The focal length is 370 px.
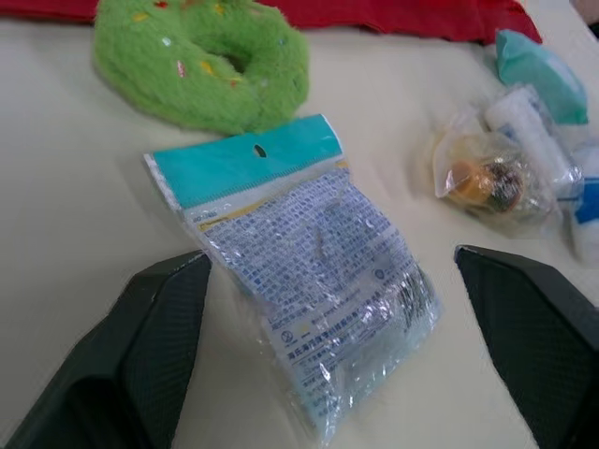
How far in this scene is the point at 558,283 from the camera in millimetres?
70

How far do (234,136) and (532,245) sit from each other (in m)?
0.16

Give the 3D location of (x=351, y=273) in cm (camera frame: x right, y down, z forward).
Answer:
(1.5, 1.4, 11.2)

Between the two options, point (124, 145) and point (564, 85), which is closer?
point (124, 145)

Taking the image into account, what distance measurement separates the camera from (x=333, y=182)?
0.13 metres

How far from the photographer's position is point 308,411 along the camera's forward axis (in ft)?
0.30

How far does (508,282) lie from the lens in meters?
0.08

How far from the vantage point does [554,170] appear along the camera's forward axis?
0.714 feet

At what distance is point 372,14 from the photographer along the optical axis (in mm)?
206

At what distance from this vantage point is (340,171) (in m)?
0.13

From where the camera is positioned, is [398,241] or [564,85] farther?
[564,85]

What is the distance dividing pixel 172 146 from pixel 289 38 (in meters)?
0.06

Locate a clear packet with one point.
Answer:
(309, 282)

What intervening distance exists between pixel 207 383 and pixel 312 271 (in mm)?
40

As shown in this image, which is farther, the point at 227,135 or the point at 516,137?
the point at 516,137

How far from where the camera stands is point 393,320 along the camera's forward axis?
113 mm

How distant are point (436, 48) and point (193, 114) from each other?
0.20 meters

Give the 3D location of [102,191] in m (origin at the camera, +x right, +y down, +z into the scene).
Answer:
(-0.054, -0.010, 0.098)
